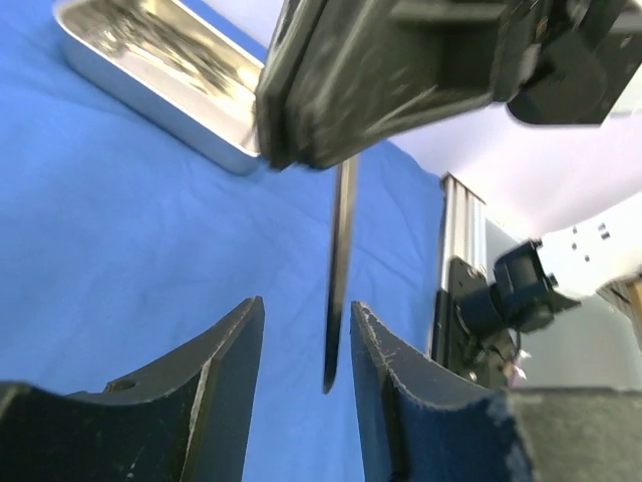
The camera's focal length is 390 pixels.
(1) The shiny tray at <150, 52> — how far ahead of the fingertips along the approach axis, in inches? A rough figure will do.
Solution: Approx. 15 in
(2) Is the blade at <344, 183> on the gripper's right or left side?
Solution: Right
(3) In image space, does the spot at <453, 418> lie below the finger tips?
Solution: Yes
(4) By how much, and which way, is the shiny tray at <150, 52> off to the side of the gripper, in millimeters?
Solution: 197 mm left
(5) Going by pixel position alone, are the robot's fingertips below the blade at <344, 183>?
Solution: Yes
